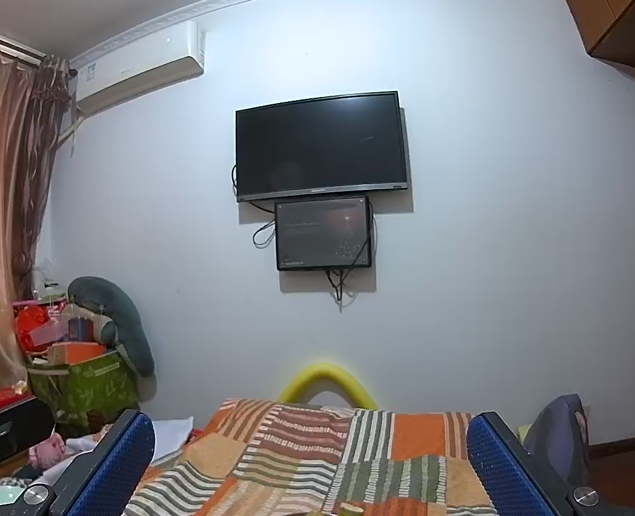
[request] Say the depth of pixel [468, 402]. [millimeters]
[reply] 1456 mm
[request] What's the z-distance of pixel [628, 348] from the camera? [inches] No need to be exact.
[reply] 51 in
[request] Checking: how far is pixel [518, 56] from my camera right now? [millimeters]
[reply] 1430 mm
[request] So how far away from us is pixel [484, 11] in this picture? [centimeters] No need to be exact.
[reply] 146 cm
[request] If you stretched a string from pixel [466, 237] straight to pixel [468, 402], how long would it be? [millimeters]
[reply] 711 mm
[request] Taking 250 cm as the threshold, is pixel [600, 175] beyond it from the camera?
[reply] No
